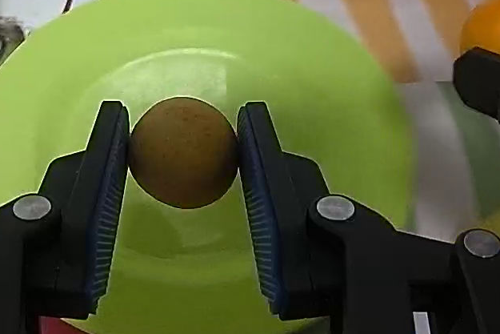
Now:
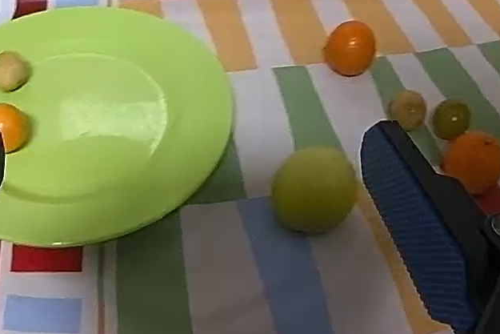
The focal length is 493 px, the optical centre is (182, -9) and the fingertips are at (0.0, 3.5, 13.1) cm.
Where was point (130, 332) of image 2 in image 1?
out of view
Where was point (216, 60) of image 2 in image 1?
[378, 67]
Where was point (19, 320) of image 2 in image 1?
out of view
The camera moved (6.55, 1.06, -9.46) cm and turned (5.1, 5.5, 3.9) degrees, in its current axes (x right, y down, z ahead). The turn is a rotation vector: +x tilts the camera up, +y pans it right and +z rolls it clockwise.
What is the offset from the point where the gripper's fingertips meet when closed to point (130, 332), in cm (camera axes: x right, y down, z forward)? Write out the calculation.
Same point in image 1: out of view, so can't triangulate
Depth ≈ 20.1 cm
Right of the camera ≈ -2.6 cm
Down from the camera ≈ 16.9 cm
From the fingertips = (right, down, depth) − fingertips = (-2.6, 16.9, 20.1) − (0.0, 3.5, 13.1) = (-2.6, 13.4, 7.0) cm
Between the fingers? no
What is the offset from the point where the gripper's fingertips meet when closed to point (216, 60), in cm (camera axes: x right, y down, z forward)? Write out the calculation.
Same point in image 1: (378, 67)
Lens distortion: too large to triangulate
Depth ≈ 35.2 cm
Right of the camera = (x − centre x) × depth / focal length = (216 − 182) × 35.2 / 493 = 2.4 cm
Down from the camera = (y − centre y) × depth / focal length = (60 − (-9)) × 35.2 / 493 = 4.9 cm
From the fingertips = (right, down, depth) − fingertips = (2.4, 4.9, 35.2) − (0.0, 3.5, 13.1) = (2.4, 1.4, 22.1) cm
Between the fingers? no
